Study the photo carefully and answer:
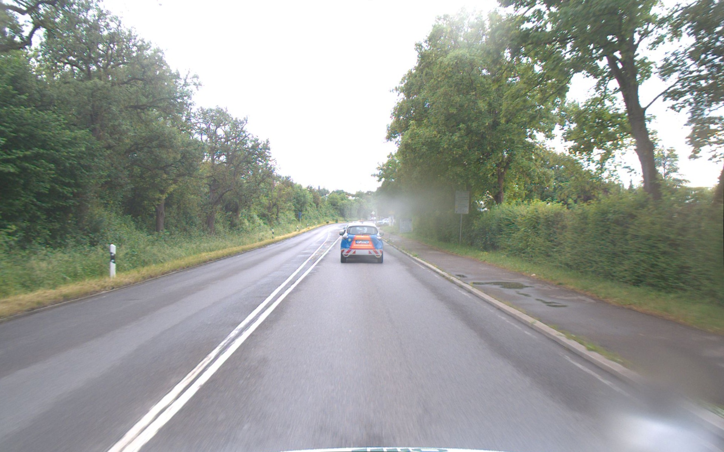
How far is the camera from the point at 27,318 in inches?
385

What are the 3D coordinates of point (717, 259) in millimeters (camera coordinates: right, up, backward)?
(6362, -649, -11082)

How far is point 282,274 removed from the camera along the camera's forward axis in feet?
57.1

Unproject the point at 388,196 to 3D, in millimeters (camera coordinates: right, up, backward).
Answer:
(2477, 2874, -72076)

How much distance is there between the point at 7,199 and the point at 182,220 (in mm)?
20982

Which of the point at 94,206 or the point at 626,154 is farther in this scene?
the point at 94,206

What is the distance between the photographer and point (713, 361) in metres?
6.46

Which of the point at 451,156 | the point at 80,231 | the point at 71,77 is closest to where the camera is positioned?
the point at 71,77

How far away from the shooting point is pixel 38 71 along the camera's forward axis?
2008 centimetres

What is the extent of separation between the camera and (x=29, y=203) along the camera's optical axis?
19.3 metres

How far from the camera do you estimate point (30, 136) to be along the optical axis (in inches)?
745

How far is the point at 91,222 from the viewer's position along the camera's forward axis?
76.7 ft

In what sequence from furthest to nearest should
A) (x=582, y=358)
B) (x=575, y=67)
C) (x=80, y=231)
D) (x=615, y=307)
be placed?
(x=80, y=231), (x=575, y=67), (x=615, y=307), (x=582, y=358)

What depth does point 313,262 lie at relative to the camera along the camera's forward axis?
22.1 meters

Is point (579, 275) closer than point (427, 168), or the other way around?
point (579, 275)

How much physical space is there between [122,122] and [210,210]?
2387cm

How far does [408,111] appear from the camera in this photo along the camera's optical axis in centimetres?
3703

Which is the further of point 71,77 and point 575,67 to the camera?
point 71,77

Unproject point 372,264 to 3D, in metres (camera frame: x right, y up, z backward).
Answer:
(0.17, -1.42, -21.62)

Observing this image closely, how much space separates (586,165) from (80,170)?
56.5ft

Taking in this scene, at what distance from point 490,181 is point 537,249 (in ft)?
36.5

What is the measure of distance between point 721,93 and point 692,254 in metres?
3.70

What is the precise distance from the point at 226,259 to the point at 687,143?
61.1ft
